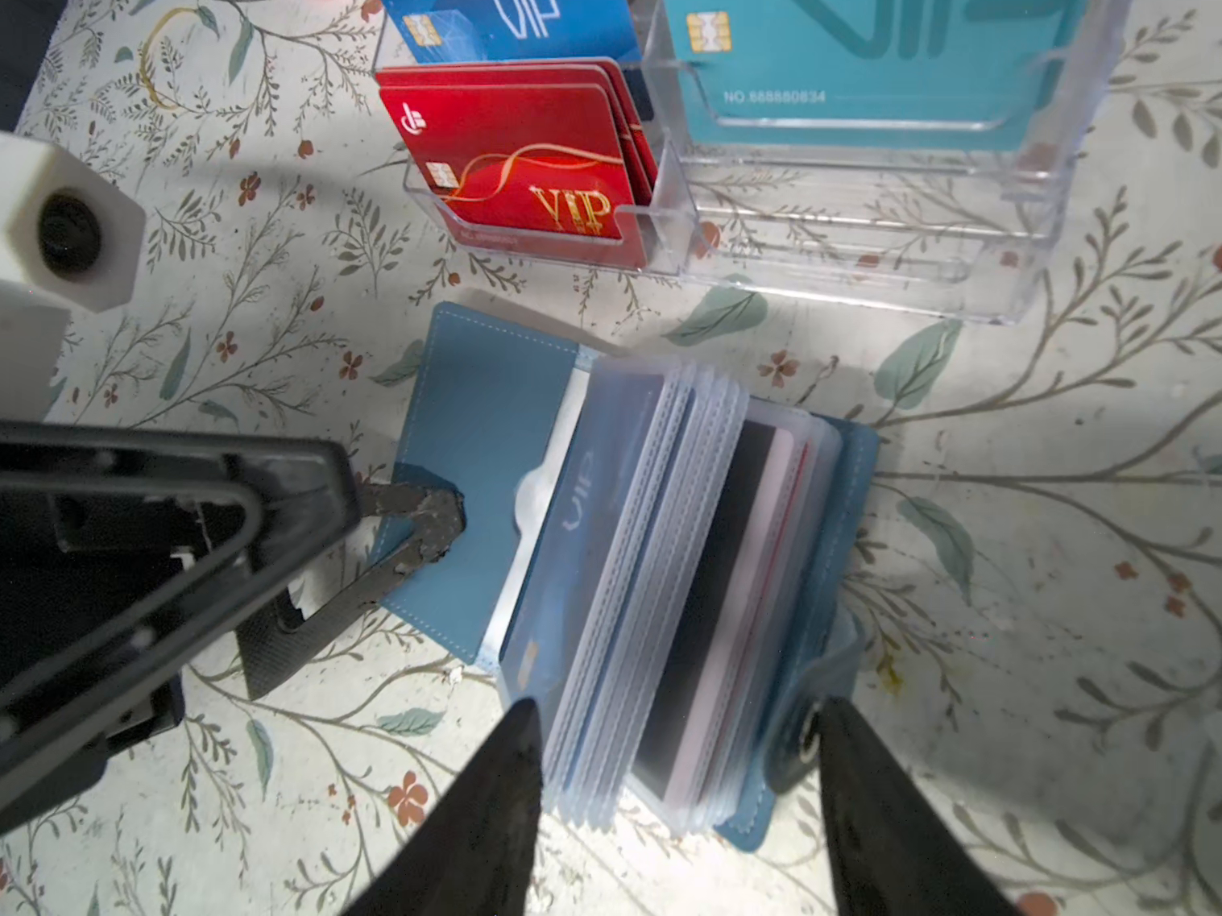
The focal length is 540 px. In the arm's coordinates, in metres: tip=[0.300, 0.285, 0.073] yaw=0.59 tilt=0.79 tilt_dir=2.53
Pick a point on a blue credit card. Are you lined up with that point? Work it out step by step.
Blue credit card: pixel (499, 4)
Going straight down, the gripper lands at: (721, 696)
Gap right in the image ≈ -0.053 m
Gap up in the image ≈ 0.171 m
Image right, in the arm's axes = (cos(yaw), sin(yaw)) = (cos(0.59), sin(0.59)) = (0.831, 0.556)
Image up, in the arm's axes = (-sin(yaw), cos(yaw)) = (-0.556, 0.831)
Move = gap right · image right + gap up · image up = -0.053 · (0.831, 0.556) + 0.171 · (-0.556, 0.831) = (-0.139, 0.113) m
New position = tip + move = (0.300, 0.285) + (-0.139, 0.113) = (0.161, 0.398) m
Distance to move = √((-0.139)² + 0.113²) = 0.179 m
Lined up (within 0.02 m)? 0.179 ≥ 0.02, so no
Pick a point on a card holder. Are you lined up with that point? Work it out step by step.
Card holder: pixel (488, 417)
Going straight down, the gripper lands at: (721, 696)
Gap right in the image ≈ -0.084 m
Gap up in the image ≈ 0.073 m
Image right, in the arm's axes = (cos(yaw), sin(yaw)) = (cos(0.59), sin(0.59)) = (0.831, 0.556)
Image up, in the arm's axes = (-sin(yaw), cos(yaw)) = (-0.556, 0.831)
Move = gap right · image right + gap up · image up = -0.084 · (0.831, 0.556) + 0.073 · (-0.556, 0.831) = (-0.110, 0.014) m
New position = tip + move = (0.300, 0.285) + (-0.110, 0.014) = (0.190, 0.299) m
Distance to move = √((-0.110)² + 0.014²) = 0.111 m
Lined up (within 0.02 m)? 0.111 ≥ 0.02, so no
